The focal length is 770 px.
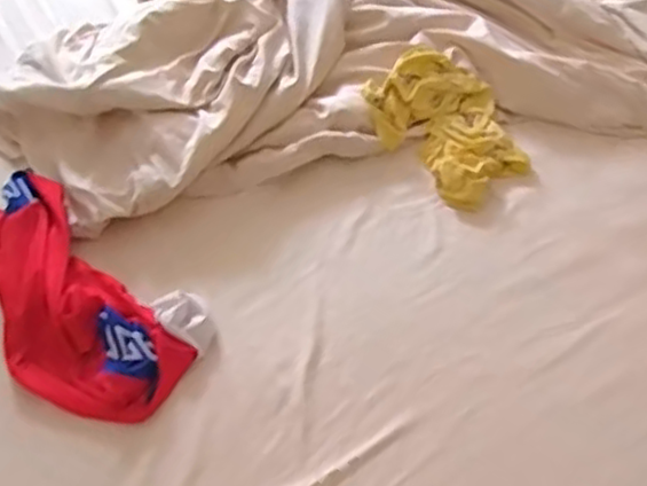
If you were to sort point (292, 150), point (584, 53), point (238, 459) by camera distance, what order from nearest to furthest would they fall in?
1. point (238, 459)
2. point (292, 150)
3. point (584, 53)

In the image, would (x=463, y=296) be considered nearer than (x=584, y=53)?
Yes

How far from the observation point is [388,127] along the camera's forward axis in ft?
3.843

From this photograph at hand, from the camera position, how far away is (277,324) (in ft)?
3.283

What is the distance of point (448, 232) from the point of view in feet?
3.610

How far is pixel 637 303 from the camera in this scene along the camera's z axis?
1.041 meters

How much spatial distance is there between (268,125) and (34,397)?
1.661 feet

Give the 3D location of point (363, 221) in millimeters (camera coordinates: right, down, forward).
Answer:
(58, -31, 1108)

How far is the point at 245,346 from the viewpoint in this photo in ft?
3.220

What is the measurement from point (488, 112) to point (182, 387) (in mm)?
641

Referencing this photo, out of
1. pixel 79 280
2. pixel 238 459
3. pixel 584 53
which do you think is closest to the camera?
pixel 238 459

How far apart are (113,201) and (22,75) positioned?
0.320 meters

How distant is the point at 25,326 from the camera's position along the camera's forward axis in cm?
97.0

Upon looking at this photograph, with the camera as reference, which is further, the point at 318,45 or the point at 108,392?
the point at 318,45

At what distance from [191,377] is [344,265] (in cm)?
25.9

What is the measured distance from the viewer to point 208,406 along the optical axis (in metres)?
0.937

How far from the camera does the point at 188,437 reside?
0.912 m

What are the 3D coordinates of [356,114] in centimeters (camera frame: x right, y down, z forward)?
(5.1, -19.7, 117.2)

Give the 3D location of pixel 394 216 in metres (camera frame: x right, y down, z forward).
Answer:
(0.103, -0.039, 1.118)

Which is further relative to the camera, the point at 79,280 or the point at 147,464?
the point at 79,280

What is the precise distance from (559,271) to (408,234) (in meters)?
0.214

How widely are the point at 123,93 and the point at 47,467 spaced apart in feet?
1.764

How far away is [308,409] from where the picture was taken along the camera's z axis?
0.935m
